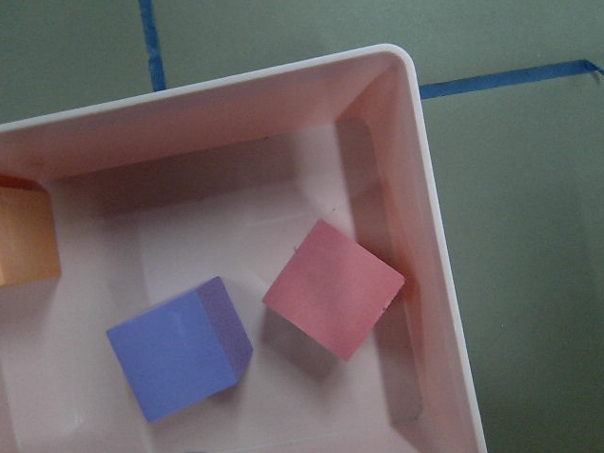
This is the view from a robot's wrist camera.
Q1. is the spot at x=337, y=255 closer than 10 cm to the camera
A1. No

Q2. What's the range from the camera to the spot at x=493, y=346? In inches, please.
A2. ~12.5 in

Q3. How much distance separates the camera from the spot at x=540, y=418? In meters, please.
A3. ~0.316 m

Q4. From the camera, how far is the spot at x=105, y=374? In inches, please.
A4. ~12.9 in

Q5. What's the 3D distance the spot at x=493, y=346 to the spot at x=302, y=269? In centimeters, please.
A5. ~16.0 cm

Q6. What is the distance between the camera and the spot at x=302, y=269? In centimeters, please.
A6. ~26.3 cm

